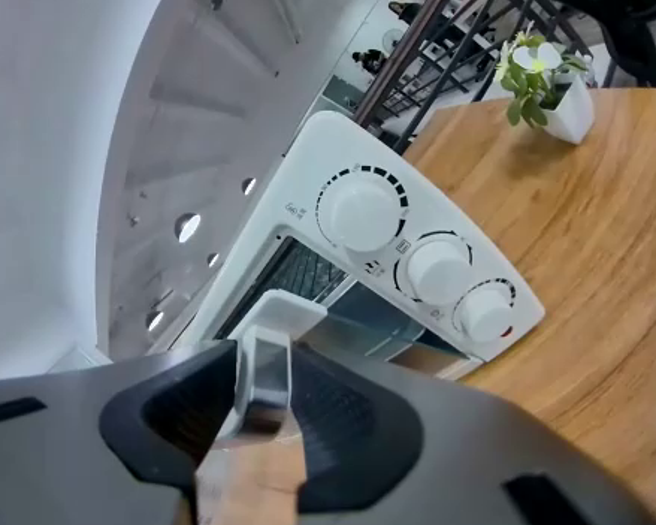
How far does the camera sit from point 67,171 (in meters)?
0.839

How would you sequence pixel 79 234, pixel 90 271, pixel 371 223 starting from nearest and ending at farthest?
pixel 371 223 → pixel 79 234 → pixel 90 271

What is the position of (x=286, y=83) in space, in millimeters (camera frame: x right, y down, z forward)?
(-748, -4075, 4160)

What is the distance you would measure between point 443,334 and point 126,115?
1.676 meters

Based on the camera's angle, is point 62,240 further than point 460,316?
Yes

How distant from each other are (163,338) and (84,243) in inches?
175.25

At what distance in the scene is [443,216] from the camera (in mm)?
135

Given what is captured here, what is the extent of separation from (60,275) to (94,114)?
2.010 meters

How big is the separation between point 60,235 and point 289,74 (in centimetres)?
529.9

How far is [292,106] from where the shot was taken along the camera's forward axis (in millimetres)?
4505

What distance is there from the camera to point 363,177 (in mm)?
121

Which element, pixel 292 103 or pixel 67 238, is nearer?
pixel 67 238

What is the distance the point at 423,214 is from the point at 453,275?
0.042m

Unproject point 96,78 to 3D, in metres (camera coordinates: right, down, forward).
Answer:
(-1.266, -1.064, 0.589)

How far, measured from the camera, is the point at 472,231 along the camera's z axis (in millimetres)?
141

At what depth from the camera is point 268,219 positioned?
0.452 ft

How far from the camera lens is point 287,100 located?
4400 mm

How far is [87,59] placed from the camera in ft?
1.636

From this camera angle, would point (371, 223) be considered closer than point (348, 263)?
Yes

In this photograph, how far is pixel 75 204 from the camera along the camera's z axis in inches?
38.77

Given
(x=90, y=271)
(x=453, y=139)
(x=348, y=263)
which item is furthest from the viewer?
(x=90, y=271)

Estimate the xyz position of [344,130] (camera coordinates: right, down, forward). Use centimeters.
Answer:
(1.1, -6.9, 11.0)

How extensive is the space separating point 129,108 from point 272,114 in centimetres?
453.0
